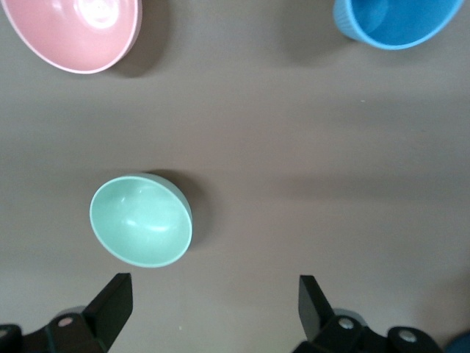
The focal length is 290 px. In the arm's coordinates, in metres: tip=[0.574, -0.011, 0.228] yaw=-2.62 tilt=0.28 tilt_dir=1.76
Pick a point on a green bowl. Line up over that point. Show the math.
Green bowl: at (141, 218)
Spot straight below the gripper: (242, 158)
Offset right in the picture ≈ -0.147 m
Offset up in the picture ≈ -0.092 m
Picture right, in the arm's axes = (cos(yaw), sin(yaw)) = (cos(-2.62), sin(-2.62)) = (-0.867, -0.498)
Picture up, in the arm's axes = (-sin(yaw), cos(yaw)) = (0.498, -0.867)
Move = offset right * picture right + offset up * picture up = -0.147 * (-0.867, -0.498) + (-0.092) * (0.498, -0.867) = (0.082, 0.153) m
Goal = tip + move = (0.574, -0.011) + (0.082, 0.153) = (0.656, 0.142) m
Length of the move = sqrt(0.082^2 + 0.153^2) = 0.174 m
Lined up before moving (within 0.02 m)? 0.174 >= 0.02, so no
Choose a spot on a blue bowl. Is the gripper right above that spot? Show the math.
Blue bowl: at (391, 25)
Spot straight below the gripper: (242, 158)
Offset right in the picture ≈ 0.151 m
Offset up in the picture ≈ 0.152 m
Picture right, in the arm's axes = (cos(yaw), sin(yaw)) = (cos(-2.62), sin(-2.62)) = (-0.867, -0.498)
Picture up, in the arm's axes = (-sin(yaw), cos(yaw)) = (0.498, -0.867)
Move = offset right * picture right + offset up * picture up = 0.151 * (-0.867, -0.498) + 0.152 * (0.498, -0.867) = (-0.055, -0.207) m
Goal = tip + move = (0.574, -0.011) + (-0.055, -0.207) = (0.519, -0.218) m
Length of the move = sqrt((-0.055)^2 + (-0.207)^2) = 0.214 m
Lined up (within 0.02 m)? 0.214 >= 0.02, so no
